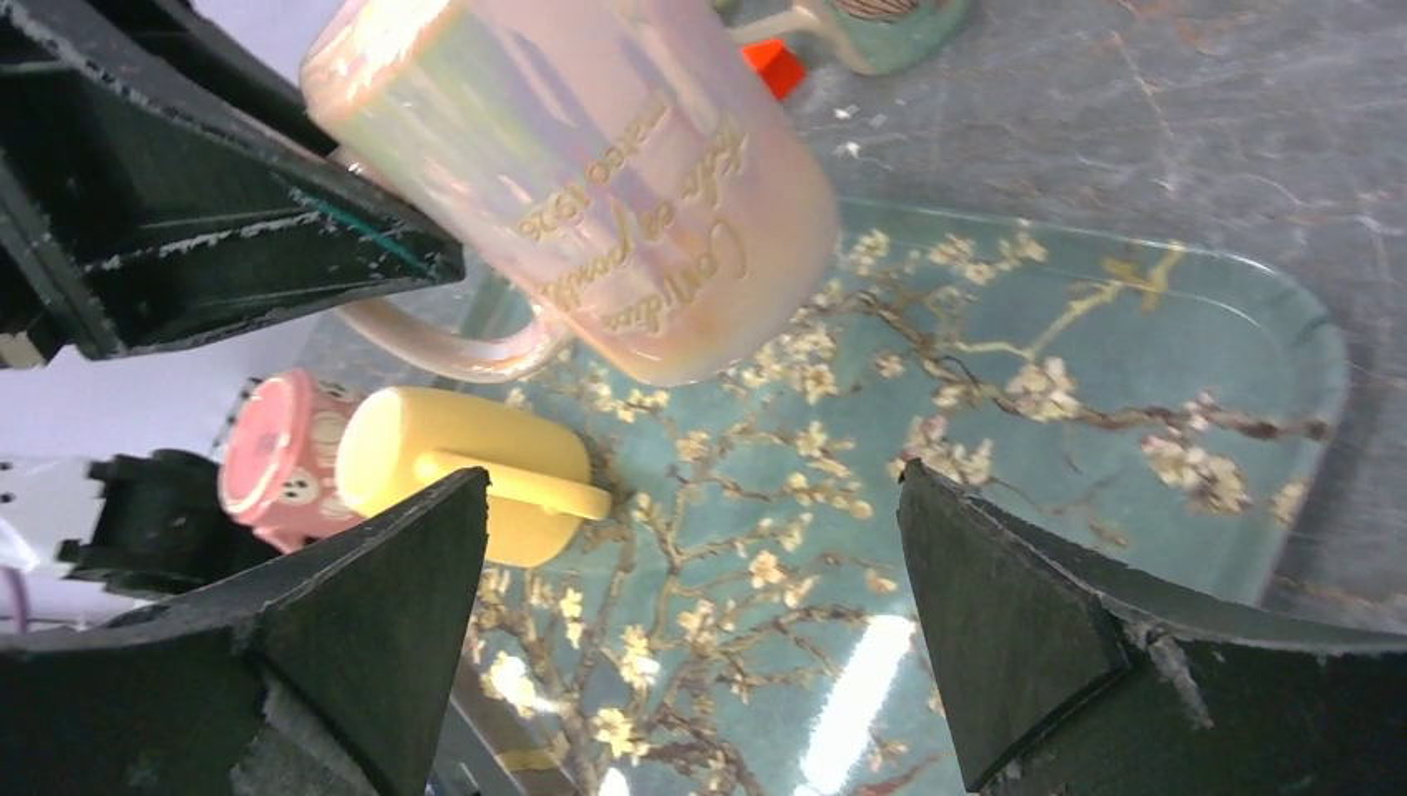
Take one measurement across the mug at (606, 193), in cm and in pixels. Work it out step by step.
True size ~ 11.0 cm
Opposite edges: (397, 193), (833, 193)
Size in pixels = 833 - 397 = 436 px
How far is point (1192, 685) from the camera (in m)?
0.061
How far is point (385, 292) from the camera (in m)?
0.186
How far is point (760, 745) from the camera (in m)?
0.276
